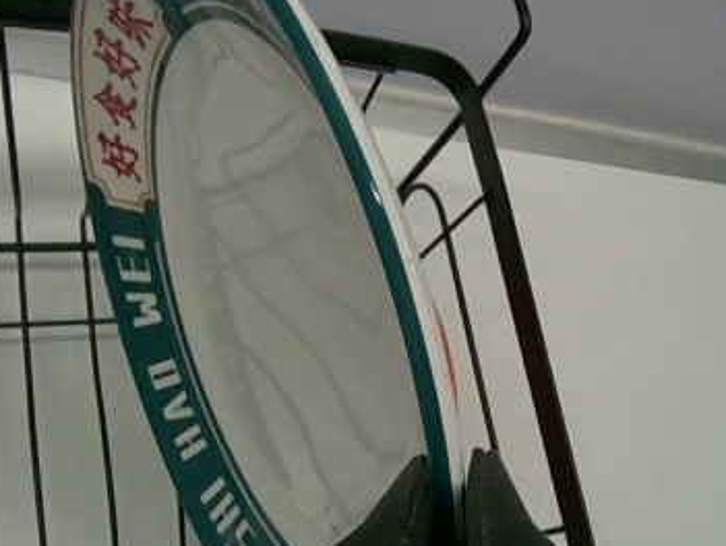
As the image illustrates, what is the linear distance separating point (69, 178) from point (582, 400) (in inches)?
11.78

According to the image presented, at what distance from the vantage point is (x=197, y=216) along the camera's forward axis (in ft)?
0.81

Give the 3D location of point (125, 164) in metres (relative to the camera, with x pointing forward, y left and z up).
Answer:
(0.260, 0.069, 0.031)

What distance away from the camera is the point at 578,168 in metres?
0.55

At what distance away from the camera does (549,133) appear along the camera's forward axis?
553 millimetres

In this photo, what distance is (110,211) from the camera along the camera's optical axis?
27.3 cm

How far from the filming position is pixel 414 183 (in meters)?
0.48

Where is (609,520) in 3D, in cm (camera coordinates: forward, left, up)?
(44.1, -13.9, -14.0)

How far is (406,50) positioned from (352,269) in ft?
0.54

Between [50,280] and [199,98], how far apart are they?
0.22 m

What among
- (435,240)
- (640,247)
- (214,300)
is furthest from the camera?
(640,247)

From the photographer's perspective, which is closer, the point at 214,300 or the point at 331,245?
the point at 331,245

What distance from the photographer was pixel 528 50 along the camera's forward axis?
0.50 m

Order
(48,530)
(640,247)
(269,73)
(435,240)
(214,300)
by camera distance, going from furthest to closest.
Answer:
(640,247)
(435,240)
(48,530)
(214,300)
(269,73)

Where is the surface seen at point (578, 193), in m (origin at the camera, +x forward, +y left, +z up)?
(0.535, -0.142, 0.053)

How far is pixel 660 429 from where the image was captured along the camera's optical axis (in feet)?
1.56

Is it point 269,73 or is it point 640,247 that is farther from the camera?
point 640,247

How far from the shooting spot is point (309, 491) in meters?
0.23

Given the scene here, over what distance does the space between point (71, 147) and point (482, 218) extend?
0.23 m

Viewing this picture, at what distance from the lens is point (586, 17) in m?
0.48

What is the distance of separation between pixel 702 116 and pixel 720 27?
94 millimetres

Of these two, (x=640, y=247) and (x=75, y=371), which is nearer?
(x=75, y=371)

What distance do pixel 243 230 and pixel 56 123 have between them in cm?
25.3
